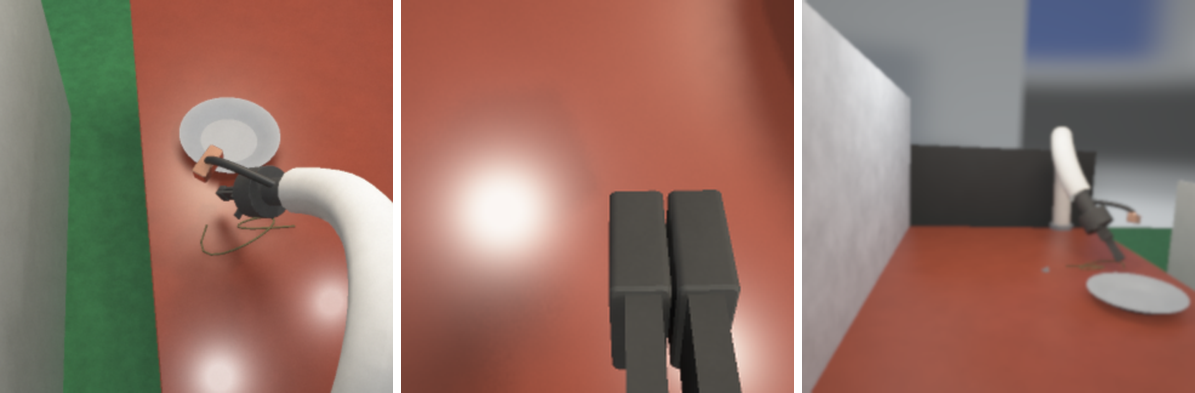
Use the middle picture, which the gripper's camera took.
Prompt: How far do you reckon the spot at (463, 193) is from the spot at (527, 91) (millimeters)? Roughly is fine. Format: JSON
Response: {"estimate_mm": 28}

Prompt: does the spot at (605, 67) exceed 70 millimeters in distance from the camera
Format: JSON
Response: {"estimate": true}

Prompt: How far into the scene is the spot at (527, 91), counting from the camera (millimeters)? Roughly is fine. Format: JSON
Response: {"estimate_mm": 128}

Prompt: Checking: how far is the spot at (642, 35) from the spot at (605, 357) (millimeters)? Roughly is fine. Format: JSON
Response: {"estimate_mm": 80}

